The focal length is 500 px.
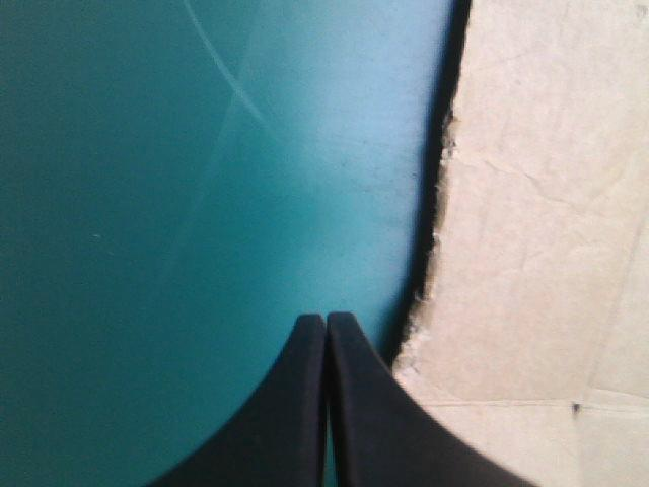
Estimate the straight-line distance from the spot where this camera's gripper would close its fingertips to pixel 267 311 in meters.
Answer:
0.097

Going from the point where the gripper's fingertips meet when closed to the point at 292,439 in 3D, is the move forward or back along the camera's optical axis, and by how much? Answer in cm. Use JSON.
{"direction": "back", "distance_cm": 5.1}

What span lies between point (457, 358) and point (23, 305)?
7.18 inches

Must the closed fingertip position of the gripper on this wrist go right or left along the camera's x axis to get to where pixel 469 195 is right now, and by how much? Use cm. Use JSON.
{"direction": "right", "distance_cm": 6.0}

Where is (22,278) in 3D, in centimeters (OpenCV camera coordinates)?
(-11.9, 2.4, 20.3)

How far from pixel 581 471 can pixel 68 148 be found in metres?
0.273

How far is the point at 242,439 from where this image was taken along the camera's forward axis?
69mm

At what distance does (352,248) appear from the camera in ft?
0.694

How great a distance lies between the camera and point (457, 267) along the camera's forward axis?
0.704 feet

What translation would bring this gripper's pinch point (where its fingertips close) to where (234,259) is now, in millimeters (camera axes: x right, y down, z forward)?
(-37, -15, 88)

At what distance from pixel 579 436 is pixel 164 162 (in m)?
0.227

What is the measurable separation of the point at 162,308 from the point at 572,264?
6.96 inches

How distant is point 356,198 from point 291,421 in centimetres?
14.0

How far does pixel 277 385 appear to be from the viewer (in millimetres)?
85

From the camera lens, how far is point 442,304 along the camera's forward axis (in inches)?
8.54

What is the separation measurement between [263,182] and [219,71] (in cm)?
4.6

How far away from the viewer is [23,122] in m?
0.193

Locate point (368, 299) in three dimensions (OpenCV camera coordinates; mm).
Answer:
(21, 35, 216)

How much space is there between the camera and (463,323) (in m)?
0.220

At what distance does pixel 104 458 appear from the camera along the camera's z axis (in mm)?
218

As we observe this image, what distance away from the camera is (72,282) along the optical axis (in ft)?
0.671

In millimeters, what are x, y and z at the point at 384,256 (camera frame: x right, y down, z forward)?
(27, 16, 213)
